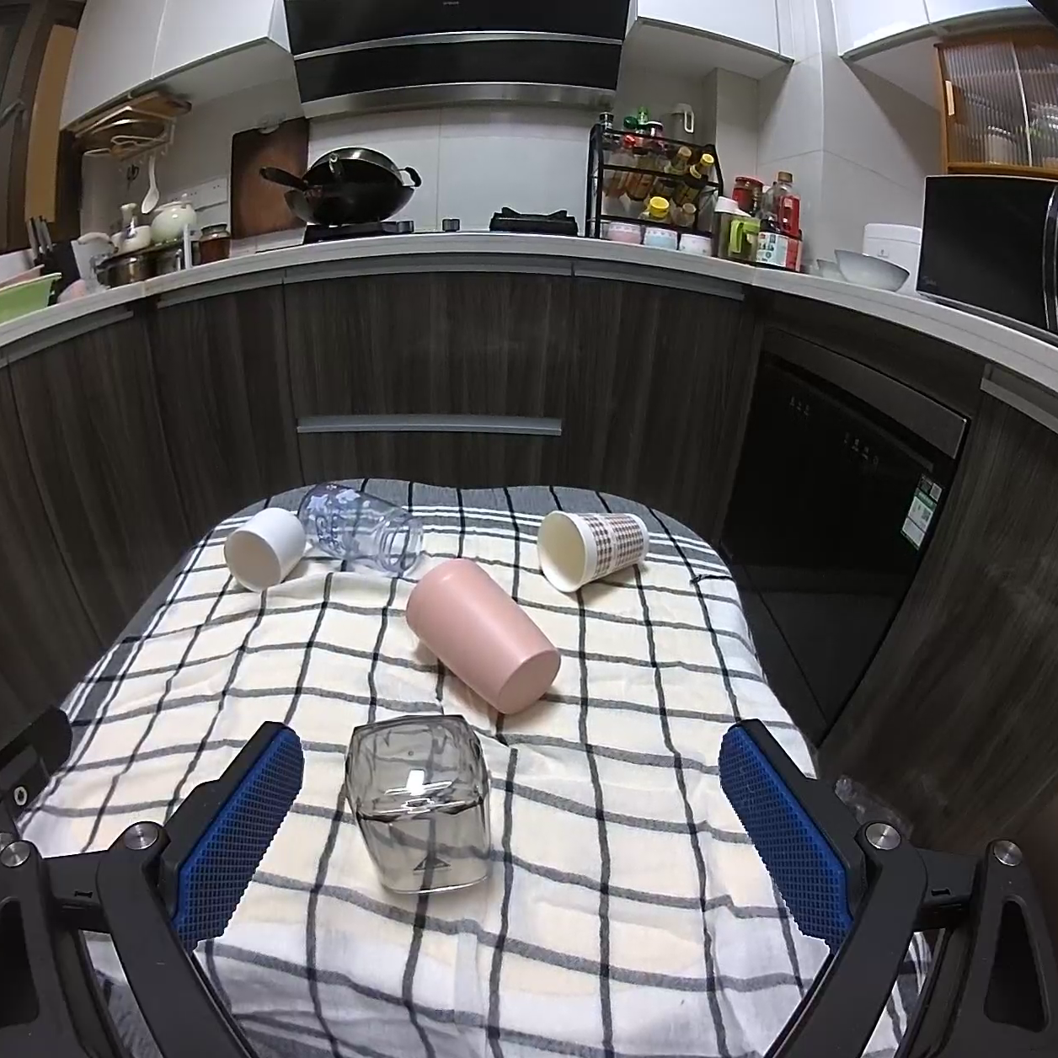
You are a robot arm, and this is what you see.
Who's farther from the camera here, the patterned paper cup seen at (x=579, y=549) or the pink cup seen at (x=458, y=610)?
the patterned paper cup
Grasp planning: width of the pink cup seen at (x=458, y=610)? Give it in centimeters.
6.5 cm
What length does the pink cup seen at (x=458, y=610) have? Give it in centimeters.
12.0 cm
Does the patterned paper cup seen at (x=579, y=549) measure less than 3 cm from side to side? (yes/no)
no
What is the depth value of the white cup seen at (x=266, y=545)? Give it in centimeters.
43.3 cm
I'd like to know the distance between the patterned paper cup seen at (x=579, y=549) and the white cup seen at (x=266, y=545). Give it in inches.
11.1 in
